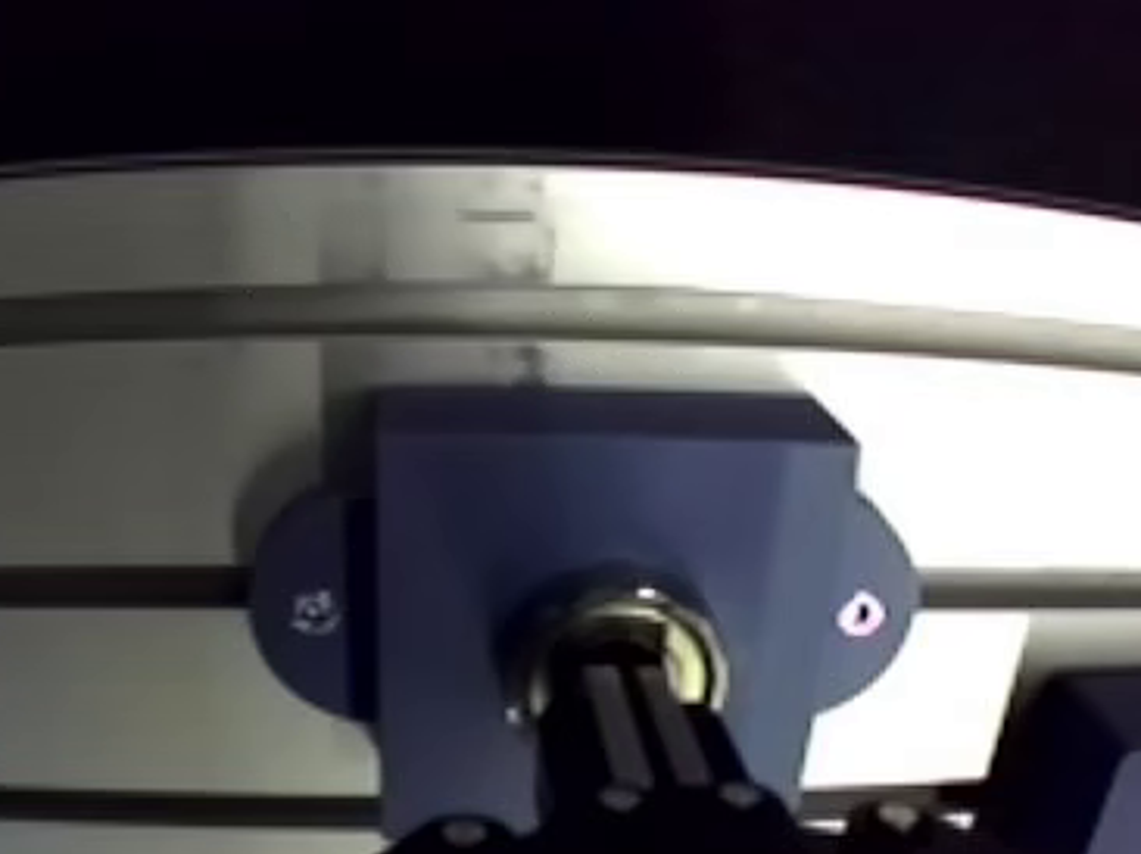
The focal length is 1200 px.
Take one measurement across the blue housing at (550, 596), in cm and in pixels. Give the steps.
Real size ≈ 11.5 cm
Edges: (252, 625), (907, 562)
Size in the image = √((907 - 252)² + (625 - 562)²) = 658 px
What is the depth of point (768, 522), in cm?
18.0
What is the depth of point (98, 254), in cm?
18.4
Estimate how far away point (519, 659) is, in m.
0.184
